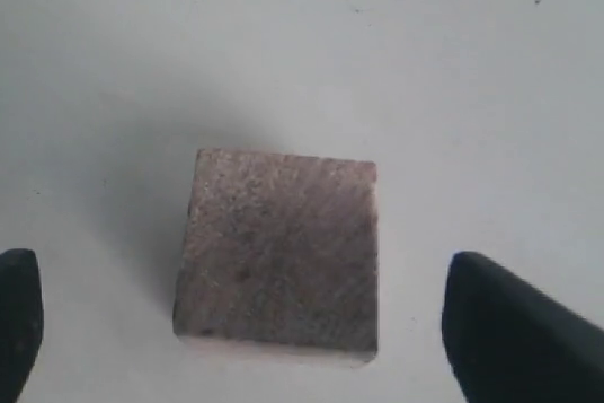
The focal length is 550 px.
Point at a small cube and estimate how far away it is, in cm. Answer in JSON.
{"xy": [280, 265], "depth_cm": 13.0}
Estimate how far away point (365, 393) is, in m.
0.16
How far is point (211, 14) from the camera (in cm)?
23.0
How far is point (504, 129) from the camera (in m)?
0.20
